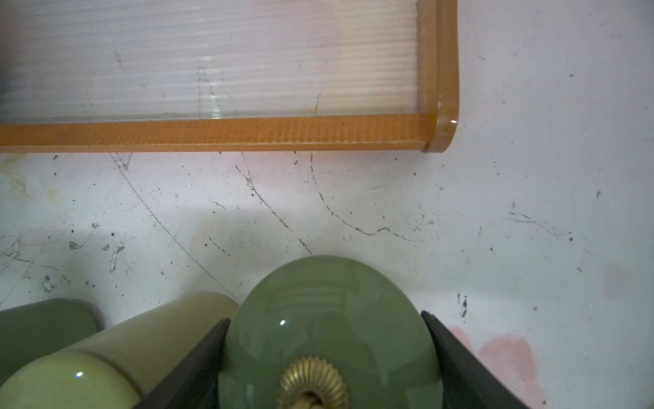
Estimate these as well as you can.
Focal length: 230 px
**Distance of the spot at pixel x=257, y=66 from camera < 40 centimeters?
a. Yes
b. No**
a.

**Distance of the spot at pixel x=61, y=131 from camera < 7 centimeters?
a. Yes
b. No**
b.

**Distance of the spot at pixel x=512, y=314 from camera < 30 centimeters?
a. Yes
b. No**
a.

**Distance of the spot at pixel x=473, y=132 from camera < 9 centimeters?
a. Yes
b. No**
b.

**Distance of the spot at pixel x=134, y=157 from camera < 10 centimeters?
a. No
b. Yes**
a.

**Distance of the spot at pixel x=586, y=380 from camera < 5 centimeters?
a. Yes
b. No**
b.

